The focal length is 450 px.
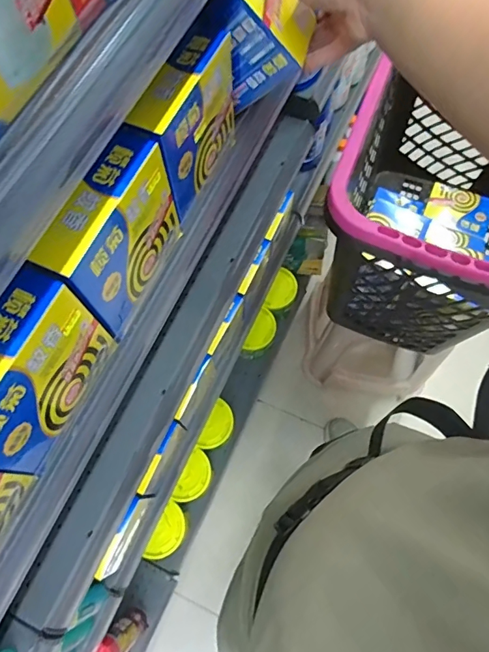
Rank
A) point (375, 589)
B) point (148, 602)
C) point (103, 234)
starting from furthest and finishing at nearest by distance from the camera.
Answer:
point (148, 602), point (103, 234), point (375, 589)

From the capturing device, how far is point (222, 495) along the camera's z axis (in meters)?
1.318

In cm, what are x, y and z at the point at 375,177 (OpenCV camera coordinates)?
(33.3, -37.6, 113.2)

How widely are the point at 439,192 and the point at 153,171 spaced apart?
0.772m

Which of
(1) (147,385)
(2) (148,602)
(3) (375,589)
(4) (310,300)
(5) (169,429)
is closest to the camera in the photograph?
(3) (375,589)

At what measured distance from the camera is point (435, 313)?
2.514ft

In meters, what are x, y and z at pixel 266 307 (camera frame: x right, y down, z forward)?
(0.064, -0.053, 1.265)

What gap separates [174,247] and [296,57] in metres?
0.218

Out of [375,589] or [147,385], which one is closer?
[375,589]

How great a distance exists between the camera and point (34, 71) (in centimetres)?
22.4

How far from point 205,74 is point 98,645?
3.070 ft

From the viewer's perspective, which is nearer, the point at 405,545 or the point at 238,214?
the point at 405,545

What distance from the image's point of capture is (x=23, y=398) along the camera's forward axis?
0.319 meters

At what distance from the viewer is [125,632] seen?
3.052 ft

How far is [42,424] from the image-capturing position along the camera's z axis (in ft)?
1.175

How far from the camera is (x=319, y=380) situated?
141.4 cm

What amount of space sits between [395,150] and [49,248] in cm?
97.7

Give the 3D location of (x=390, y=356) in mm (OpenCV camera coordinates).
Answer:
(474, 101, 1451)

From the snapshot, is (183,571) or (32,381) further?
(183,571)

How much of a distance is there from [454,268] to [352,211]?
15.0 centimetres

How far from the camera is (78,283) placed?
0.330 meters

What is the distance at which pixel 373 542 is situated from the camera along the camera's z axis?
0.277 m

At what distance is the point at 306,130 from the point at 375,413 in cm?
88.1
